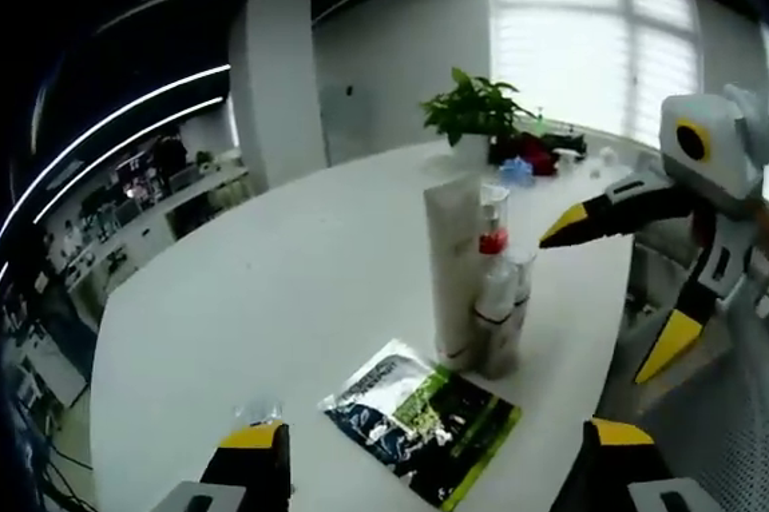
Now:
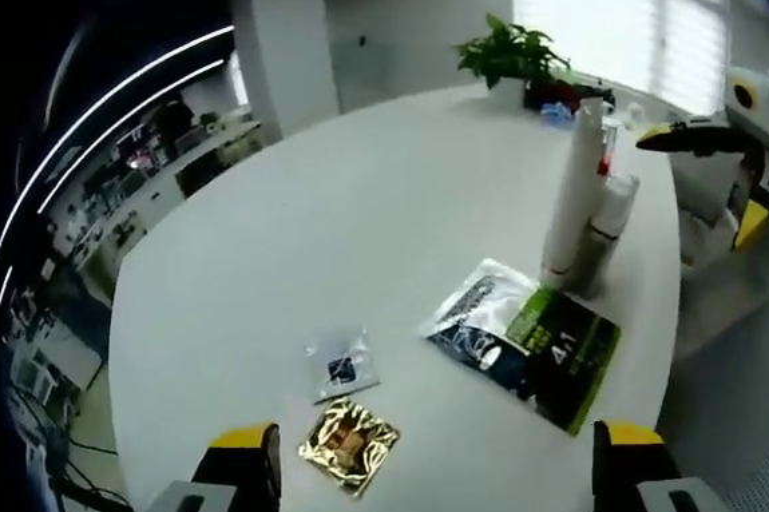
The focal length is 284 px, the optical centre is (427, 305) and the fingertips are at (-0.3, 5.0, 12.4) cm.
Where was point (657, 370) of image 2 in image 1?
[561, 452]
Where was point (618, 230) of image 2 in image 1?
[507, 312]
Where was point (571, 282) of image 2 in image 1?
[468, 364]
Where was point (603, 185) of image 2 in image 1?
[484, 268]
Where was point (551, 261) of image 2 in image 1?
[444, 344]
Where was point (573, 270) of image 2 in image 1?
[464, 353]
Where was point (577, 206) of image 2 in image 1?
[456, 292]
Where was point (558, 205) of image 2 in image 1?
[433, 294]
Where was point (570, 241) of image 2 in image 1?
[456, 326]
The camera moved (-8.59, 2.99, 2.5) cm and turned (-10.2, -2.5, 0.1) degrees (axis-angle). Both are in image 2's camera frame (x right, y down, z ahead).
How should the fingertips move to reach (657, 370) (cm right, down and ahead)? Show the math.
Match in image 1: (561, 452)
Lens distortion: too large to triangulate
Estimated depth: about 19.5 cm
Right of the camera: about 21.5 cm
Down from the camera: about 6.1 cm
From the fingertips = (right, down, depth) - fingertips = (21.5, 6.1, 19.5) - (-0.3, 5.0, 12.4) = (21.8, 1.1, 7.1) cm
Between the fingers? no
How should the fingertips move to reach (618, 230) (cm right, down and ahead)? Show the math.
Match in image 1: (507, 312)
Lens distortion: too large to triangulate
Estimated depth: about 18.7 cm
Right of the camera: about 15.6 cm
Down from the camera: about -6.1 cm
From the fingertips = (right, down, depth) - fingertips = (15.6, -6.1, 18.7) - (-0.3, 5.0, 12.4) = (15.9, -11.1, 6.3) cm
Between the fingers? no
